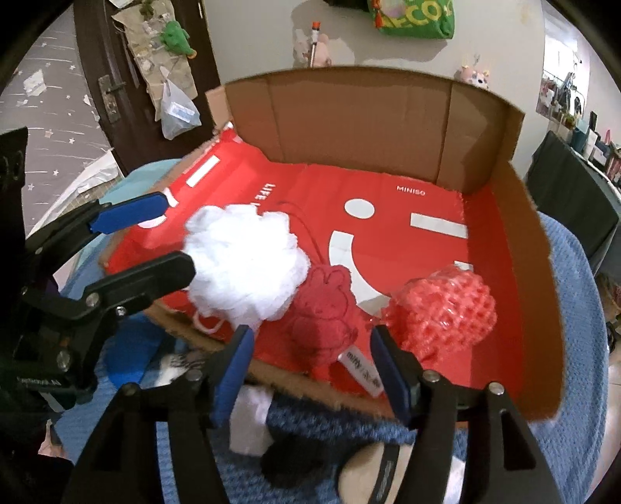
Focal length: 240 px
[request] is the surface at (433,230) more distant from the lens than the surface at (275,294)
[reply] Yes
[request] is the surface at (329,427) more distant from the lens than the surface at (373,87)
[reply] No
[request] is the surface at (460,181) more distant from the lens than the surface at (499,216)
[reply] Yes
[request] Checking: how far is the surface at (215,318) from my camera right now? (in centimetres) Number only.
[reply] 16.7
